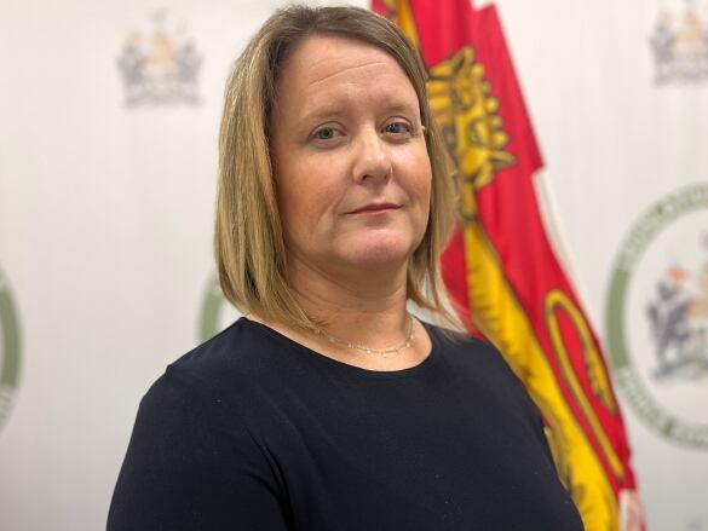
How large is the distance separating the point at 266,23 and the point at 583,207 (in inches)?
54.7

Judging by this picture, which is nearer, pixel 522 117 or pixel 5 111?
pixel 522 117

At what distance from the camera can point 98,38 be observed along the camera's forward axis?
6.34ft

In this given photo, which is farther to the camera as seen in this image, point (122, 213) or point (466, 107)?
point (122, 213)

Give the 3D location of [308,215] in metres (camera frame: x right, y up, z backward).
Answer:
(-0.04, 0.04, -0.77)

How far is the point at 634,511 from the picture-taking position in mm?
1497

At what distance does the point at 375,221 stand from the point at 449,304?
0.29 m

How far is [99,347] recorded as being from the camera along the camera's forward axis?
190cm

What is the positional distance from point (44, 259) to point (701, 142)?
1.53m

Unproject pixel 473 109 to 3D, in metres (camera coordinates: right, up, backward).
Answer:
(0.20, 0.27, -1.50)

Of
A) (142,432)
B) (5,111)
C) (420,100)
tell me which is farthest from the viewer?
(5,111)

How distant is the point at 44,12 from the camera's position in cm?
191

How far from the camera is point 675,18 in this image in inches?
83.1

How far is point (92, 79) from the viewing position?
6.30 feet

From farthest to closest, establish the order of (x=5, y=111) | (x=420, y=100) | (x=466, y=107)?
1. (x=5, y=111)
2. (x=466, y=107)
3. (x=420, y=100)

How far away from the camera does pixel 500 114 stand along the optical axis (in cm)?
152

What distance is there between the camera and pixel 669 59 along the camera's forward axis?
2.10m

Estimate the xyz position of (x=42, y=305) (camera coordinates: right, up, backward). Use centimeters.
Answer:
(-68, -9, -189)

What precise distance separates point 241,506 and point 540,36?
1.66 meters

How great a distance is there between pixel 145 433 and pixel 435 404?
271 millimetres

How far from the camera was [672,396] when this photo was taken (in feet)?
6.87

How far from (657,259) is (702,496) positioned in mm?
567
